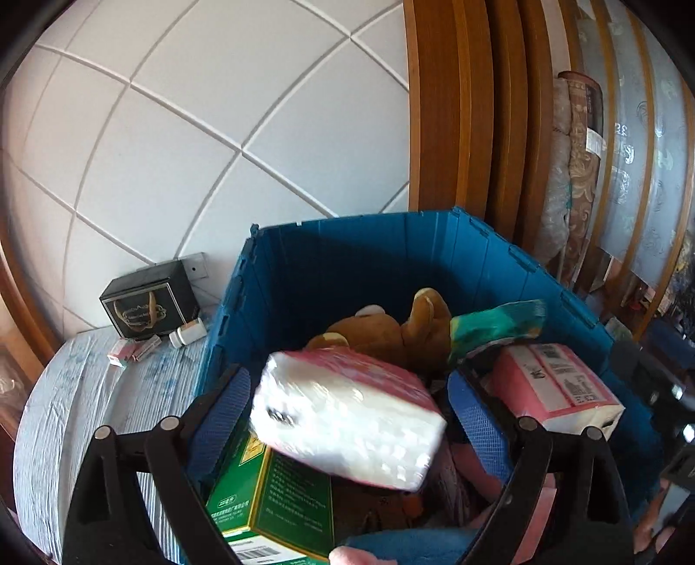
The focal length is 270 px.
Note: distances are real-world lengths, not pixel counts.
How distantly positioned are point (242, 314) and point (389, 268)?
0.33 meters

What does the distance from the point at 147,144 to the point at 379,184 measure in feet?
2.12

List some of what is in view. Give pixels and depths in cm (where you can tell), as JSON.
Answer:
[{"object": "white bottle", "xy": [189, 335], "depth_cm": 59.9}, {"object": "green wipes pack", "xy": [495, 330], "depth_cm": 18.8}, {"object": "brown teddy bear", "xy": [391, 335], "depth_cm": 27.9}, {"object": "pink flower tissue pack", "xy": [348, 422]}, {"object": "black box", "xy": [148, 304], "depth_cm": 56.7}, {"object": "green box", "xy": [269, 500]}]

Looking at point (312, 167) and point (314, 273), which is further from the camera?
point (312, 167)

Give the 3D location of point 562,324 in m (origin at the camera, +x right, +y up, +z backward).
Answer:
(0.258, -0.038, -0.236)

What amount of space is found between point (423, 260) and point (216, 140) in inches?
22.19

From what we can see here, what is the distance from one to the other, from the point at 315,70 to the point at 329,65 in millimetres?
39

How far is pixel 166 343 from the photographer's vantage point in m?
0.62

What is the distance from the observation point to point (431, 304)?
0.950 feet

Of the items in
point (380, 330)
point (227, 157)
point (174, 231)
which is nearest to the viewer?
point (380, 330)

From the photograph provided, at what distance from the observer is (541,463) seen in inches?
1.85

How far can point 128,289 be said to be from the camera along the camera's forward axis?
53.7cm

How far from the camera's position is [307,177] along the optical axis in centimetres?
63.3

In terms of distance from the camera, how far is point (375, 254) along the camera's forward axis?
1.643 ft

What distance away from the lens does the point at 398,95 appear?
550 millimetres

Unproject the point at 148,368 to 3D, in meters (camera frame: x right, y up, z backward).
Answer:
(-0.515, -0.200, -0.537)

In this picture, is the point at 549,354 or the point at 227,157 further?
the point at 227,157

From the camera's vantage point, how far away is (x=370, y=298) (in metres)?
0.55
